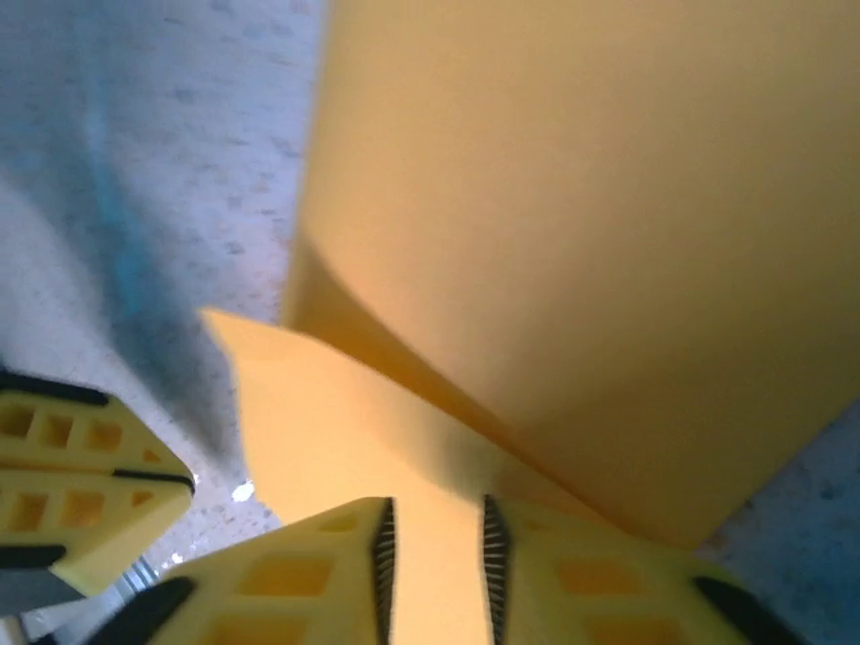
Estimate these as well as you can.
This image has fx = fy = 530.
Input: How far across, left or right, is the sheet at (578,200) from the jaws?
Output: 19 mm right
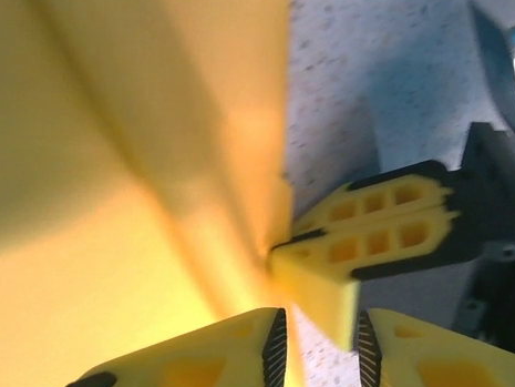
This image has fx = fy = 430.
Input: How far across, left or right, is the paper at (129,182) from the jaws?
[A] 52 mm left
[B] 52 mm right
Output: A
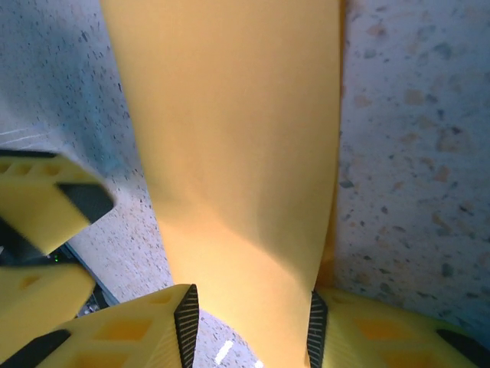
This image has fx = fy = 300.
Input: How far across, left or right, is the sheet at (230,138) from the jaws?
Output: 6 mm left
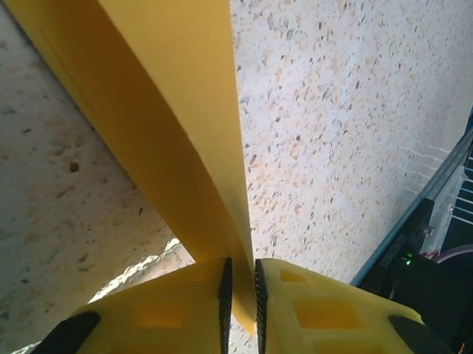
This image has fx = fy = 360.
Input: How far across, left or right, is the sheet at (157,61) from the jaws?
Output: 15 mm left
